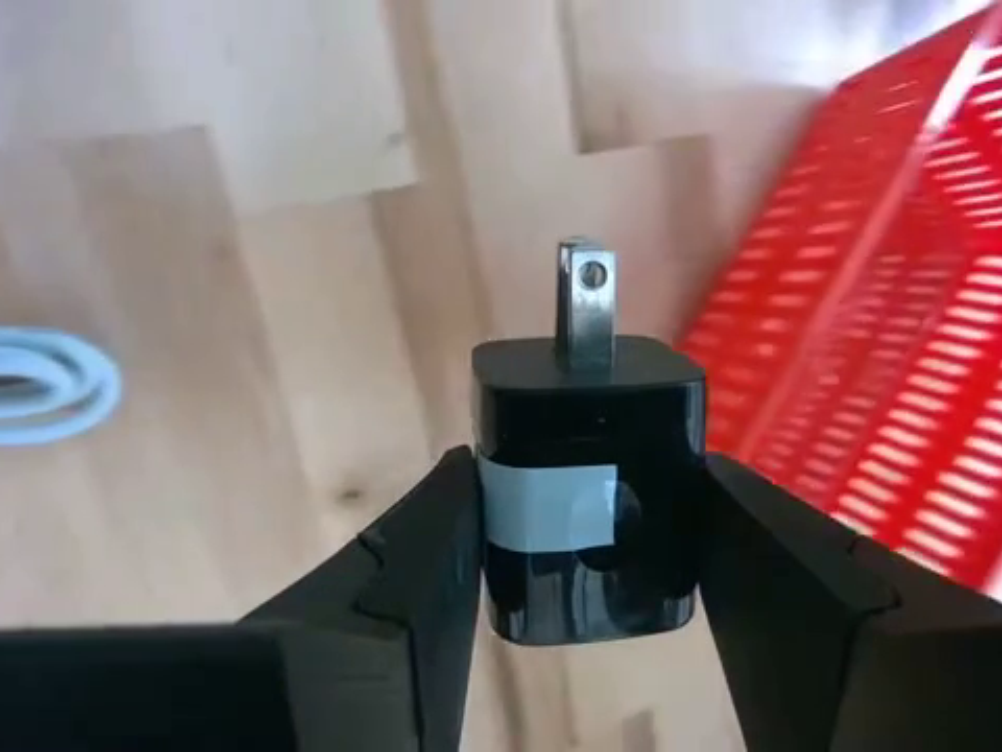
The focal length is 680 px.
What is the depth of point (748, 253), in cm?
20.3
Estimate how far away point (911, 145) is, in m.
0.159
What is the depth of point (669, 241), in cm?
20.0
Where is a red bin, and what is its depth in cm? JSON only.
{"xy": [936, 314], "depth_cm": 24.4}
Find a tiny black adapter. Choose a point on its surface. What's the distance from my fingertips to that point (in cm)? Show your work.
Where the fingertips would meet: at (601, 488), depth ≈ 10.9 cm
Tiny black adapter: at (587, 491), depth ≈ 9.1 cm
Ahead = object depth - fingertip depth = 9.1 - 10.9 = -1.8 cm
Right of the fingertips ≈ -0.4 cm
Down from the fingertips ≈ -0.3 cm
Total distance = √(ahead² + right² + down²) = √((-1.8)² + (-0.4)² + (-0.3)²) = 1.9 cm
